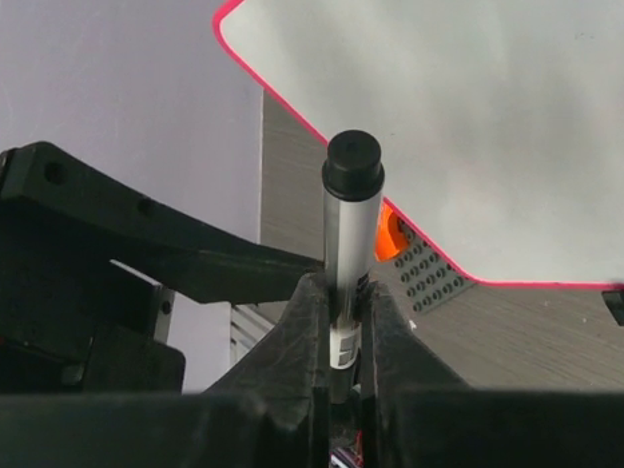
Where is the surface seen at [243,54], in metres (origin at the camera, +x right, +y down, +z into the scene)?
(-0.043, -0.116, 0.374)

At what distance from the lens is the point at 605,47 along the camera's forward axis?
0.228 meters

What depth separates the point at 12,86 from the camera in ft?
2.261

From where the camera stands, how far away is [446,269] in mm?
528

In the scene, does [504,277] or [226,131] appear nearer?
[504,277]

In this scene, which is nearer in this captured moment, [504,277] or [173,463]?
[173,463]

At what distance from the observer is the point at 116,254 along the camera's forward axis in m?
0.211

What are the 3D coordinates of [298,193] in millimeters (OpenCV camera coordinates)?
(-15, -53, 748)

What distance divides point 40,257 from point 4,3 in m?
0.592

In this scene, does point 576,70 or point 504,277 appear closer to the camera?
point 576,70

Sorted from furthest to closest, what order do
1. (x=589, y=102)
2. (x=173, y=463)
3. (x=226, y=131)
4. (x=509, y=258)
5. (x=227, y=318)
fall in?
(x=227, y=318) → (x=226, y=131) → (x=509, y=258) → (x=589, y=102) → (x=173, y=463)

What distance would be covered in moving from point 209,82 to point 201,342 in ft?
1.316

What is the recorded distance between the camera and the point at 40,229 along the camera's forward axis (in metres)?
0.198

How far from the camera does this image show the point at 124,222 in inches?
7.93

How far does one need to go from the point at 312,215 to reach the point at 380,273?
0.141 m

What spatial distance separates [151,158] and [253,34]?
1.587 feet

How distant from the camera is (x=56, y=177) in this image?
19.5cm

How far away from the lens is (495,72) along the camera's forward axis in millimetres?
274

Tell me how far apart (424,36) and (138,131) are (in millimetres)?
577

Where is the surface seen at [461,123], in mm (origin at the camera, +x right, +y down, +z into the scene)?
(85, -62, 319)

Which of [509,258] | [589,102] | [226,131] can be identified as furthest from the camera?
[226,131]

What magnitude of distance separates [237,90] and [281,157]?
5.56 inches

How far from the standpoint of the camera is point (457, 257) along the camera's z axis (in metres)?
0.465
